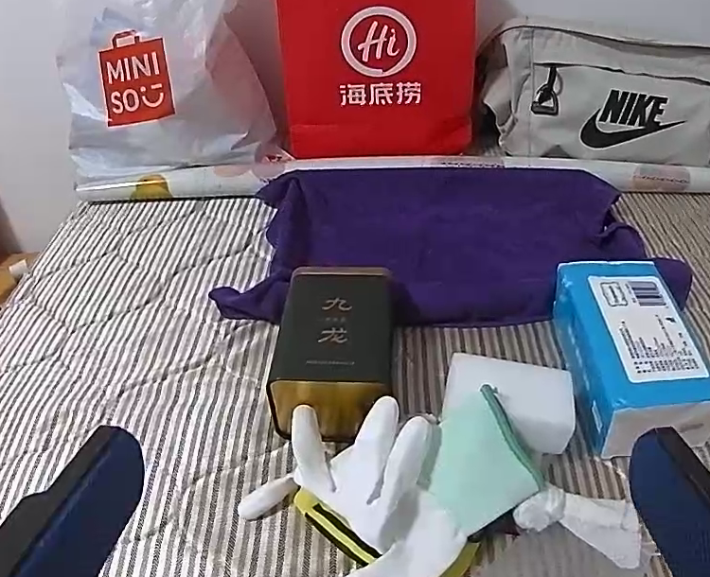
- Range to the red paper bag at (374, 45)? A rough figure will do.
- 63 cm.
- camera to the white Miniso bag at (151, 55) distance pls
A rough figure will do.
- 57 cm.
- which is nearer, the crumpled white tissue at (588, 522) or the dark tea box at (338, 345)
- The crumpled white tissue.
